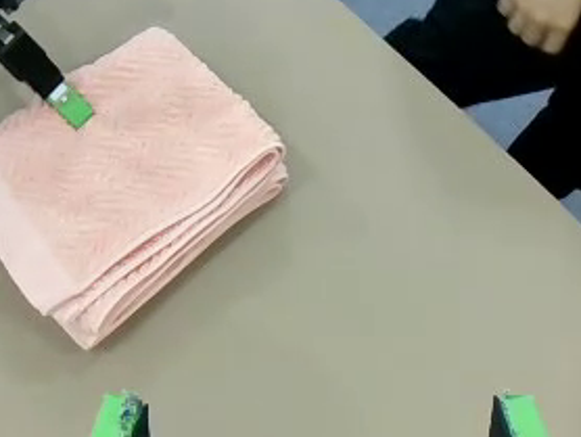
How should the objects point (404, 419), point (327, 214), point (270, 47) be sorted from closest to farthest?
1. point (404, 419)
2. point (327, 214)
3. point (270, 47)

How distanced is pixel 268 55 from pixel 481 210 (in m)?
0.259

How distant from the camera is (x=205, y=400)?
23.69 inches

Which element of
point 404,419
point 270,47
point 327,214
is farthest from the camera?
point 270,47

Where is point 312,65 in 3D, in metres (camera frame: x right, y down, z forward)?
(0.022, -0.151, 0.741)

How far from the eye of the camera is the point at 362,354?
0.624 m

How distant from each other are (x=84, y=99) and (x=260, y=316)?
0.243m

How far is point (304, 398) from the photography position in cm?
60.7

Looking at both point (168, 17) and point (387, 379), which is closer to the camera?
point (387, 379)

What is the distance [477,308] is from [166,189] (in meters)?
0.286

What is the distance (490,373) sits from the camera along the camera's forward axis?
2.039ft

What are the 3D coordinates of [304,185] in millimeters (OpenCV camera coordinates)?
(12, -30, 687)

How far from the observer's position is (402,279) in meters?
0.654

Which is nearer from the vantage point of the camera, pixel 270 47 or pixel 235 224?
pixel 235 224

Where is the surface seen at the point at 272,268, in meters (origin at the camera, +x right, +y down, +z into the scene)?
(-0.015, 0.043, 0.652)

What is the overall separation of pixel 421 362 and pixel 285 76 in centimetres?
30.6

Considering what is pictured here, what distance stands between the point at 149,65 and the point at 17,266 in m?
0.220

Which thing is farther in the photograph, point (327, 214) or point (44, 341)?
point (327, 214)

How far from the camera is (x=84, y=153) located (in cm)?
63.2

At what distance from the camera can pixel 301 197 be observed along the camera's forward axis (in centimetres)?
68.1

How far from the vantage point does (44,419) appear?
0.587 metres

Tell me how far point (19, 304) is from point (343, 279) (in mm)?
283

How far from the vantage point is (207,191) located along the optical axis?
2.028 ft
